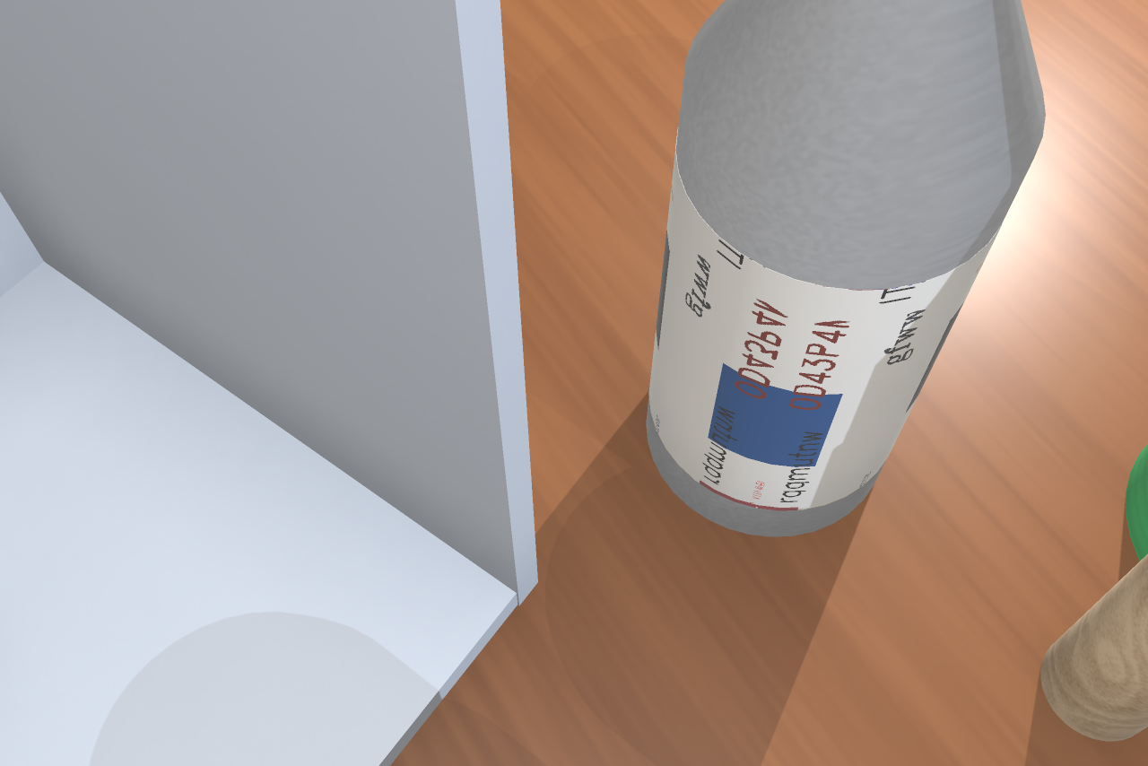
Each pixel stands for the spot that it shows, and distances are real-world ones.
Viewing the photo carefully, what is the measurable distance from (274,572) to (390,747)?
0.165ft

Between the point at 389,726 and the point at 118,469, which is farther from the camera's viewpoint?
the point at 118,469

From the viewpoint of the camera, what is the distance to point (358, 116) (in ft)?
0.505

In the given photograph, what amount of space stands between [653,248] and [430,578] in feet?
0.386

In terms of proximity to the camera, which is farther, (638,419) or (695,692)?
(638,419)

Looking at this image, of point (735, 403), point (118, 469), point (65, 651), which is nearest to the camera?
point (735, 403)

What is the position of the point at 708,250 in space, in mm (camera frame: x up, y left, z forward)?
(24, -24, 209)

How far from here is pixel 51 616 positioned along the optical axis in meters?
0.265

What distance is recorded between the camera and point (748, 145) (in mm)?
185

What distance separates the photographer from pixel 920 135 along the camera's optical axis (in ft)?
0.576

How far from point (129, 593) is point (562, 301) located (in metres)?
0.133

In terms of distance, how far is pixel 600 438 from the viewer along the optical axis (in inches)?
11.74

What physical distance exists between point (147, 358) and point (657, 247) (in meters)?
0.142

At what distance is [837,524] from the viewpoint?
11.24 inches

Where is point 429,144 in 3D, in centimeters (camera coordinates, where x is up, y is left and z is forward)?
(3.0, 1.9, 14.8)

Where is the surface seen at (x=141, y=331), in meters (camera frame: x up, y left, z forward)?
(0.014, 0.114, 0.306)

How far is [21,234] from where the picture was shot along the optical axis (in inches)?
12.10

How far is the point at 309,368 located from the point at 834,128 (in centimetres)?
12.1

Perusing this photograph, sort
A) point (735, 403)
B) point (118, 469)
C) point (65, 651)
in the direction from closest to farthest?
1. point (735, 403)
2. point (65, 651)
3. point (118, 469)

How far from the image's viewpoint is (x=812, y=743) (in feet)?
0.845

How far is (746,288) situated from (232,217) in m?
0.093

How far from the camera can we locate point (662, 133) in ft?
1.162
